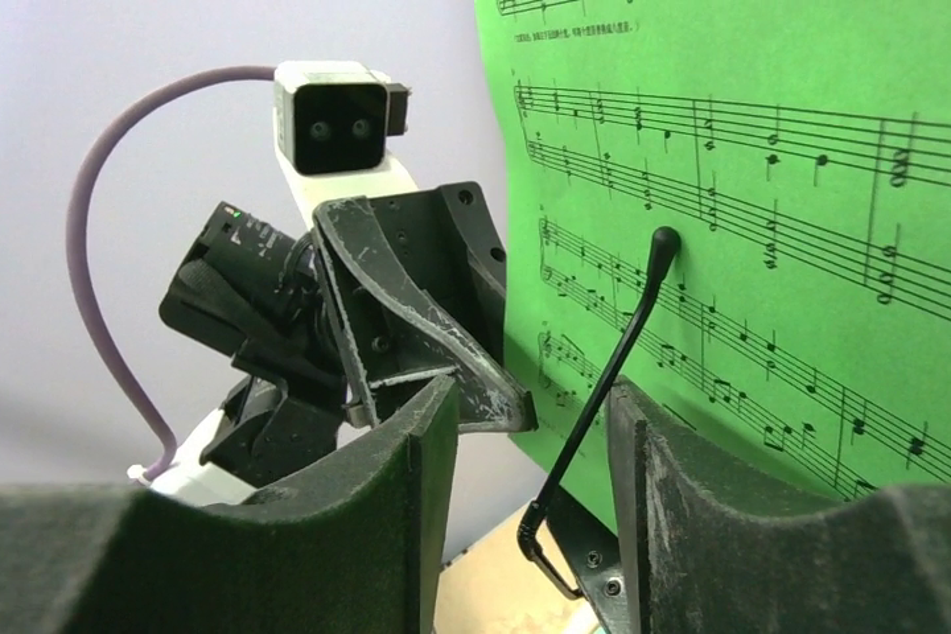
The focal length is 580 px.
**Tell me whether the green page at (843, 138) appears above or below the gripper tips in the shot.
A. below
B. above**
B

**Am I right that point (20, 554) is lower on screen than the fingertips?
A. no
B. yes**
B

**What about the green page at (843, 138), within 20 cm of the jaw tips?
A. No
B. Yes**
B

